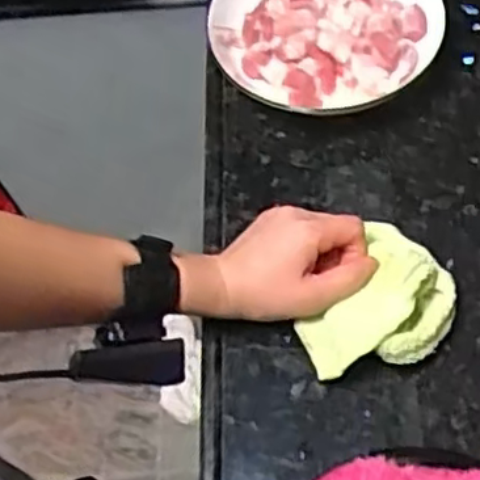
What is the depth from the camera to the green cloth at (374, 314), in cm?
54.1
